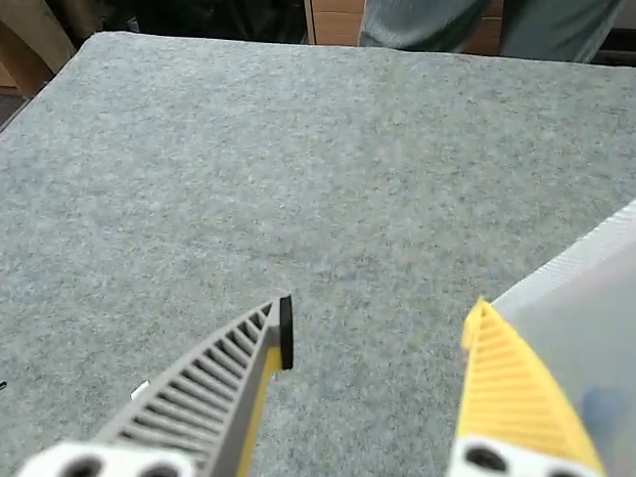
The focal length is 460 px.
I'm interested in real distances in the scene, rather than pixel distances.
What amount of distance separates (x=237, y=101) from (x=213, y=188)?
0.373 ft

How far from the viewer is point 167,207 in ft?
1.312

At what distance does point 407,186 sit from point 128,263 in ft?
0.778

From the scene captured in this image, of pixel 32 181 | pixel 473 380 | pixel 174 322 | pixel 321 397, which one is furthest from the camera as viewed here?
pixel 32 181

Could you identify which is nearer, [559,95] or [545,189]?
[545,189]

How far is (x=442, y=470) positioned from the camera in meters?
0.273

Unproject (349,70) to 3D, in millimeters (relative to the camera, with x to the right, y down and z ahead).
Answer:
(32, -175, 484)

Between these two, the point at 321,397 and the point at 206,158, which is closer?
the point at 321,397

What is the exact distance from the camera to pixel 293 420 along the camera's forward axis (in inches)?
11.61

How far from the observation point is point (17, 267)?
1.234ft

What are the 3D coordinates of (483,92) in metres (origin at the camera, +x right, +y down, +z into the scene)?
(0.158, -0.139, 0.447)

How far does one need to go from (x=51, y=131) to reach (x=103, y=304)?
0.222 meters

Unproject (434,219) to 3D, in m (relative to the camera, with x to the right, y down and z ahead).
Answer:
(0.092, -0.015, 0.370)

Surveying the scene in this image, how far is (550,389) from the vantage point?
9.7 centimetres

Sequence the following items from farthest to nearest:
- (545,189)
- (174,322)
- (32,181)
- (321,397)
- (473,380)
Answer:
(32,181) > (545,189) > (174,322) > (321,397) > (473,380)

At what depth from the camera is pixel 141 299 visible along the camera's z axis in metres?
0.352

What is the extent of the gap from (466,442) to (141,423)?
2.26 inches

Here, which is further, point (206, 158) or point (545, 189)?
point (206, 158)

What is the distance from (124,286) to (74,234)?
76 millimetres

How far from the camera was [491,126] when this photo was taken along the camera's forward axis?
1.382 feet

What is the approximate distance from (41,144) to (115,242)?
15.9 cm

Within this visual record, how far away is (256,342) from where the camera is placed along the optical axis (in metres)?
0.117

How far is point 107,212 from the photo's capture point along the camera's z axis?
0.402 m
